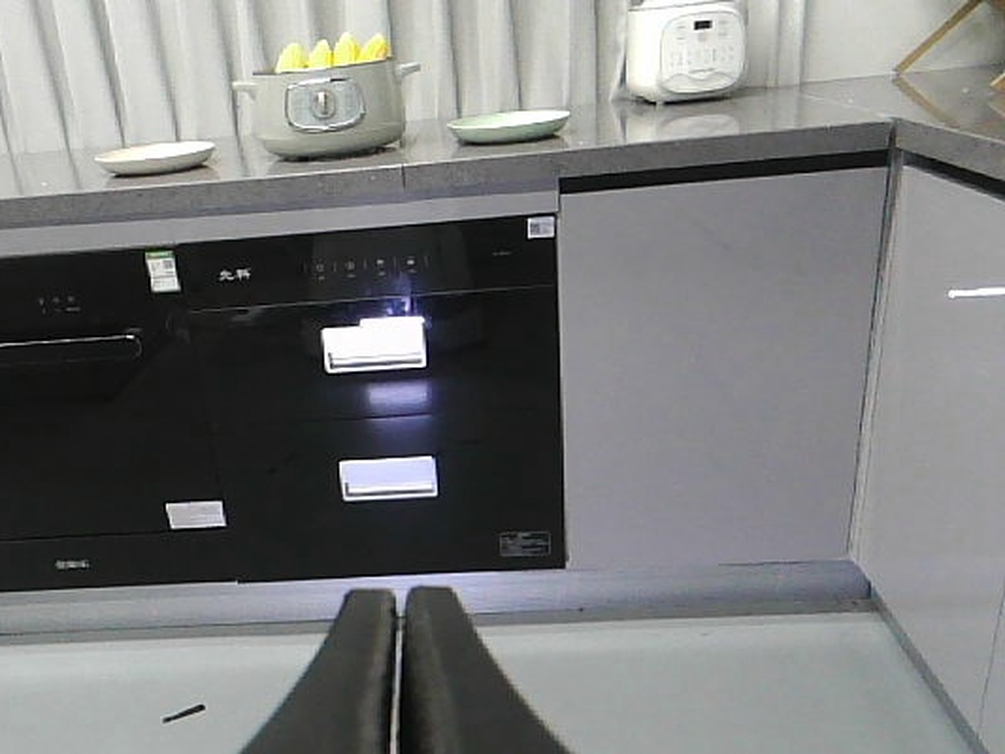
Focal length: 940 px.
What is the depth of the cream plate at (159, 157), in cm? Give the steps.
True size ≈ 17.3 cm
Opposite edges: (101, 164), (211, 152)
Size in pixels = √((211 − 101)² + (164 − 152)²) = 111 px
Distance from the camera = focal length × true size ÷ size in pixels = 940 × 17.3 ÷ 111 = 146.5 cm
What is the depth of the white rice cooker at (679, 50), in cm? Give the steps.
True size ≈ 21.0 cm
Opposite edges: (626, 50), (745, 50)
Size in pixels = 745 − 626 = 119 px
Distance from the camera = focal length × true size ÷ size in pixels = 940 × 21.0 ÷ 119 = 165.9 cm
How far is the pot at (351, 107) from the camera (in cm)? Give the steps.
True size ≈ 23.5 cm
Opposite edges: (255, 118), (403, 102)
Size in pixels = √((403 − 255)² + (118 − 102)²) = 149 px
Distance from the camera = focal length × true size ÷ size in pixels = 940 × 23.5 ÷ 149 = 148.3 cm
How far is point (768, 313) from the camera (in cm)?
141.1
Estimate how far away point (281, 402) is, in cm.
152.8
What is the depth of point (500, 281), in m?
1.42
